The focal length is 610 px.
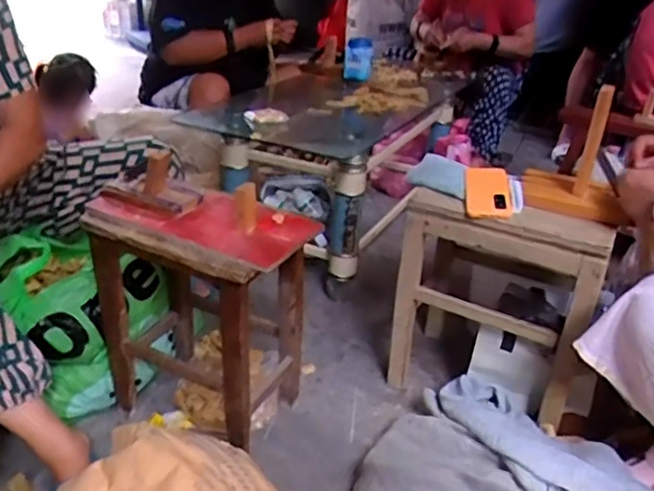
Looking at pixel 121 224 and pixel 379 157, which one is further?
pixel 379 157

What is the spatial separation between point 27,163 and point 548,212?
3.177 ft

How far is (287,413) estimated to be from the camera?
1.219 m

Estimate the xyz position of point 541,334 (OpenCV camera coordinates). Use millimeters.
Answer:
(382, 159, 1081)

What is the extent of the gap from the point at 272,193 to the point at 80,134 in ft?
2.470

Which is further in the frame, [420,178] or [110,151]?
[110,151]

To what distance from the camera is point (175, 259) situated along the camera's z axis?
3.091 ft

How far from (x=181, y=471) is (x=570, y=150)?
89.42 inches

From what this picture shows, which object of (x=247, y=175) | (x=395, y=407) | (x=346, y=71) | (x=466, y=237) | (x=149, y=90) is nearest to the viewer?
(x=466, y=237)

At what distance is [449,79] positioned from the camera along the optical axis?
6.430ft

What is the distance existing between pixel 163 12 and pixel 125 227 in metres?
1.321

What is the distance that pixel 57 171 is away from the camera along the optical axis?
1305 millimetres

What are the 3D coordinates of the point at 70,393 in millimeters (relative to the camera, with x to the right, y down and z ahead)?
(-486, 279, 1148)

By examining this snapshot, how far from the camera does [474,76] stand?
198.0 cm

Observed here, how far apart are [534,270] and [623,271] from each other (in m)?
0.381

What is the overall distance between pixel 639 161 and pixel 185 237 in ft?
2.513

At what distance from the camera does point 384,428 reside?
1.197 meters

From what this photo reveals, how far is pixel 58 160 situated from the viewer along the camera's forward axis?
1.316 metres

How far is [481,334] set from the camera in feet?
3.835

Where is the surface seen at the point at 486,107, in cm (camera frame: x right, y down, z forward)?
(53.4, -46.2, 203.3)

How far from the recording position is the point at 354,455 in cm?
113.9

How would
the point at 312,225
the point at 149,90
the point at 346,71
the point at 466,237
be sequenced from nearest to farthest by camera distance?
the point at 312,225 → the point at 466,237 → the point at 346,71 → the point at 149,90

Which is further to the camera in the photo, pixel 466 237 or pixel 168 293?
pixel 168 293
